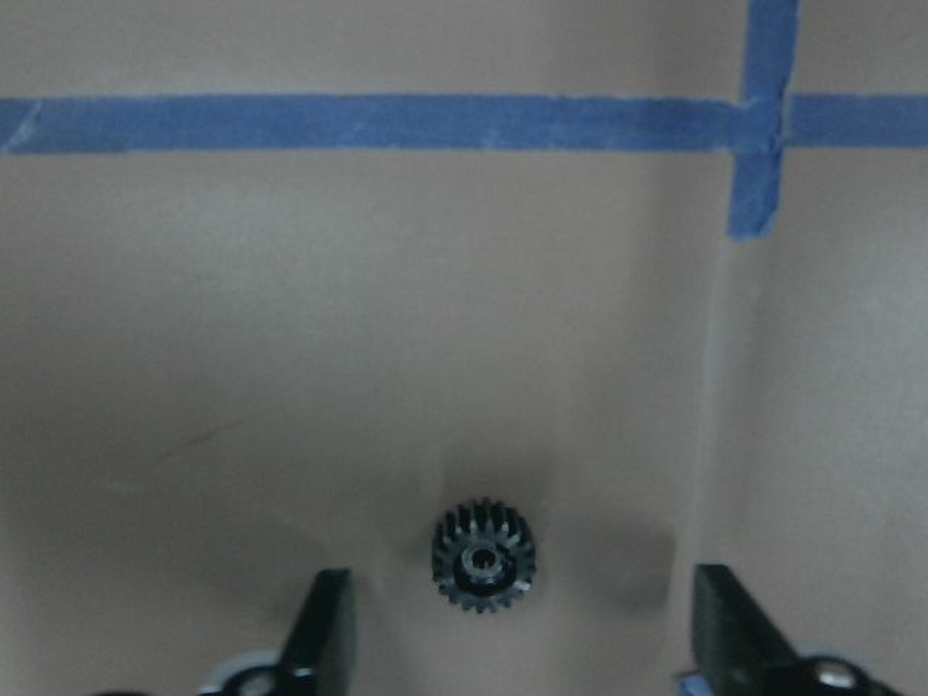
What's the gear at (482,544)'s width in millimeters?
22
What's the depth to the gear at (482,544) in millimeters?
144
